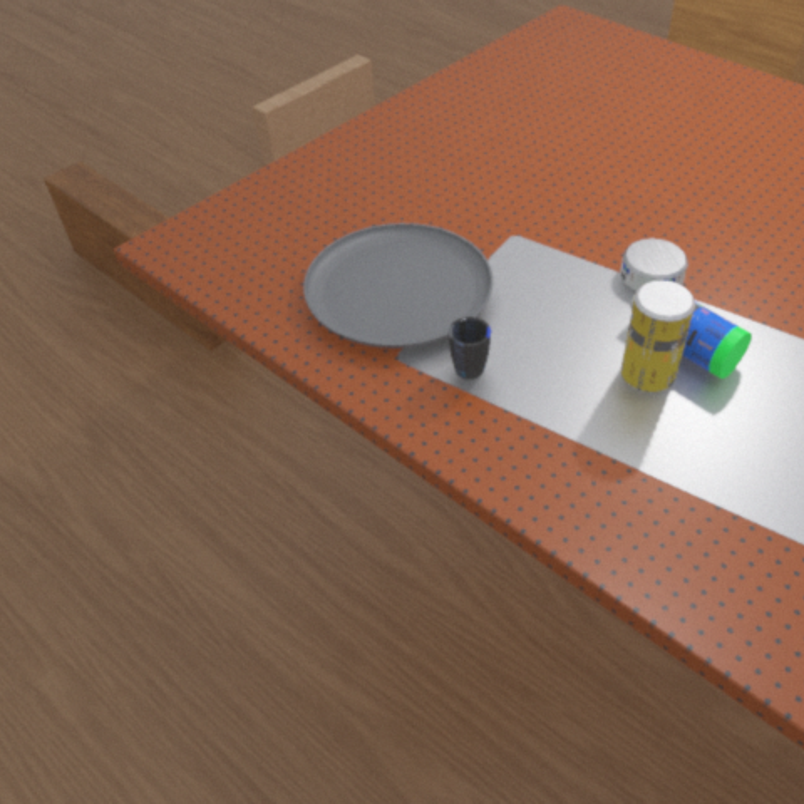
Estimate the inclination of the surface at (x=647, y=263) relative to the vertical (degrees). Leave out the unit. 89
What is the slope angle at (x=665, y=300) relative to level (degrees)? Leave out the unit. 0
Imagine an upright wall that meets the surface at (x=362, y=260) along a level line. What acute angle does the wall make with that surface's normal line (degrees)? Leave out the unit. 0
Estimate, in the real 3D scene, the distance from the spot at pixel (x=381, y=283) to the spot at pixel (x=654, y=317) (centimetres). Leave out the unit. 39
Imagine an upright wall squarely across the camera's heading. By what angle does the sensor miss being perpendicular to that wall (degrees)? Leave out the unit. 42
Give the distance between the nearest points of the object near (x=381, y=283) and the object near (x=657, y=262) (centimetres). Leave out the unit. 18
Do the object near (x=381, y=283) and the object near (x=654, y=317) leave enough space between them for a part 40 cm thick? No
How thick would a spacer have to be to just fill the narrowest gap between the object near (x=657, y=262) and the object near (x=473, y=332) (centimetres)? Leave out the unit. 24
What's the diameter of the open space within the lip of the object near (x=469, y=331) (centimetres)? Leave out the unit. 4
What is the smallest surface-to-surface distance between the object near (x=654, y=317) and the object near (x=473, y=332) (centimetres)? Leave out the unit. 16
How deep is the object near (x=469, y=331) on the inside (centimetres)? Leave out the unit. 6
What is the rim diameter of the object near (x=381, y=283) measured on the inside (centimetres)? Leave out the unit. 24
